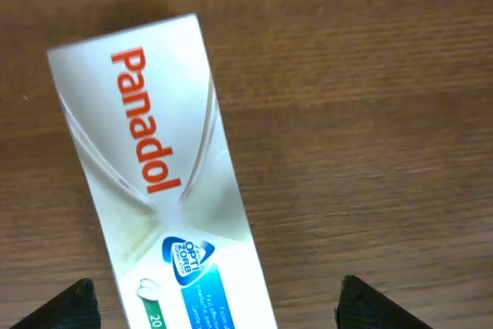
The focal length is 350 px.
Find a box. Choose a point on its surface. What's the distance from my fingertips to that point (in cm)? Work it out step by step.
Where the fingertips would meet: at (218, 297), depth: about 9.5 cm
Box: at (131, 75), depth: about 11.6 cm
Forward = object depth - fingertip depth = 11.6 - 9.5 = 2.1 cm
Right of the fingertips: about -2.9 cm
Down from the fingertips: about -6.6 cm
Straight-line distance = sqrt(forward^2 + right^2 + down^2) = sqrt(2.1^2 + (-2.9)^2 + (-6.6)^2) = 7.5 cm
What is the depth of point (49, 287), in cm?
15.4
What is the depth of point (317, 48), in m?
0.146
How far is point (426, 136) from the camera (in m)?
0.148
